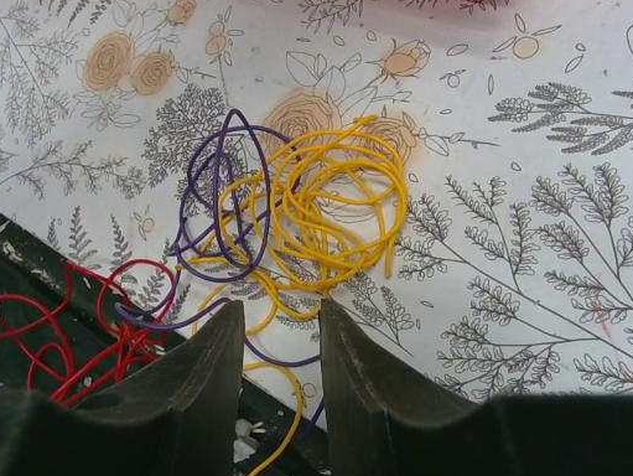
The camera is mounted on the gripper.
Does the point at [102, 433] lie beyond 2 cm of the camera?
Yes
Any idea how far the point at [336, 206] is from the point at [369, 60] (centimeters)?
About 6.8 cm
Tell me the distance from the camera to the point at [369, 60]. I need it in centimeters.
About 21.9 cm
I'd like to know which is nearer the camera: the point at [208, 273] or the point at [523, 197].
The point at [523, 197]
camera to the point at [169, 82] distance pls
I need it in centimeters.
About 26.5 cm
